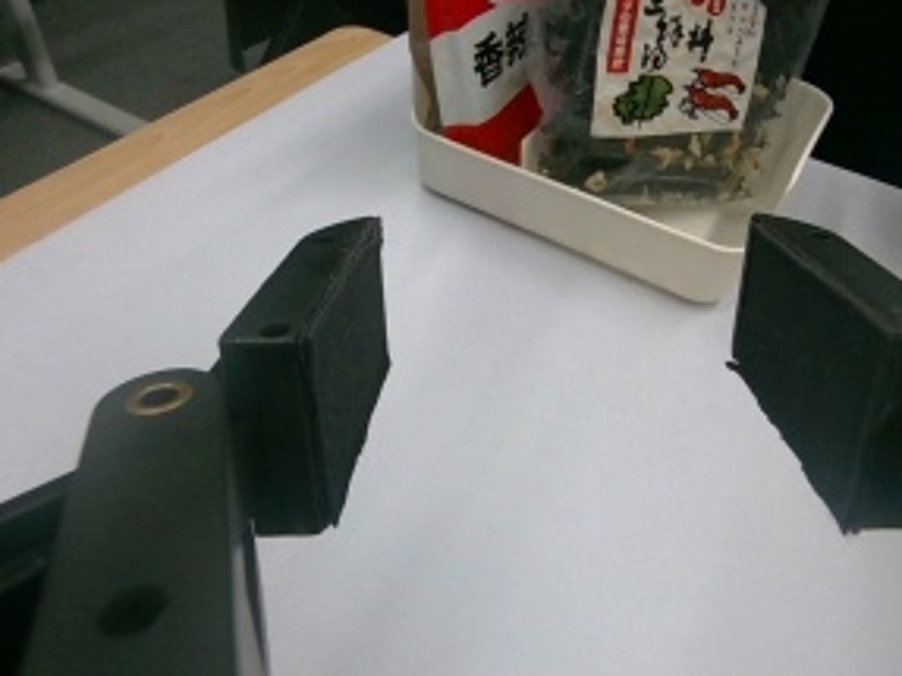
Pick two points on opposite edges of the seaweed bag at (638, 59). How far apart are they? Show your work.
Real size ≈ 14.9 cm
Edge pixels: (538, 53), (795, 69)
Apparent size = √((795 - 538)² + (69 - 53)²) = 257 px
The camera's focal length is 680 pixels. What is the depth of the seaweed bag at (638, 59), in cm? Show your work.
Distance = focal length × real size / apparent size = 680 × 14.9 / 257 = 39.4 cm
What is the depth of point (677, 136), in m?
0.406
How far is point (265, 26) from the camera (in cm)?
149.6
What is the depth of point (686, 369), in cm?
36.9
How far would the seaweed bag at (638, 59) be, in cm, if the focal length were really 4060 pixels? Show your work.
Distance = focal length × real size / apparent size = 4060 × 14.9 / 257 = 235.4 cm
